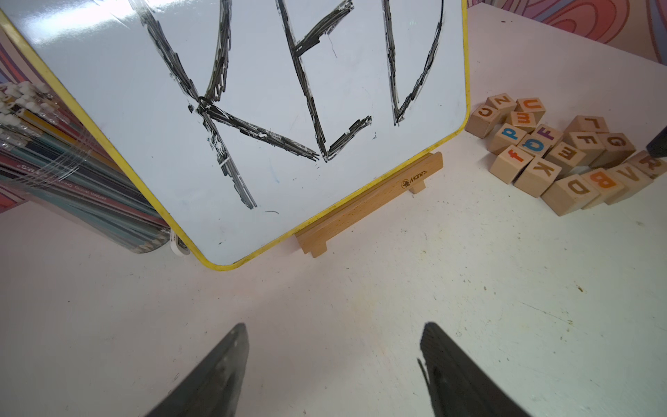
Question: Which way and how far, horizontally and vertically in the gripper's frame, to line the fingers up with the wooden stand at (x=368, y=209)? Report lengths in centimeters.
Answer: Shift 4 centimeters right and 3 centimeters down.

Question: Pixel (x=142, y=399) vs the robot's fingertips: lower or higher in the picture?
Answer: Pixel (x=142, y=399) is lower in the picture.

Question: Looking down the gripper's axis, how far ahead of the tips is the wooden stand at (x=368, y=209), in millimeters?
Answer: Approximately 164 millimeters.

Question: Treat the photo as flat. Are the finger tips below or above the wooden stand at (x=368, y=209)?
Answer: The finger tips appear below the wooden stand at (x=368, y=209) in the photo.

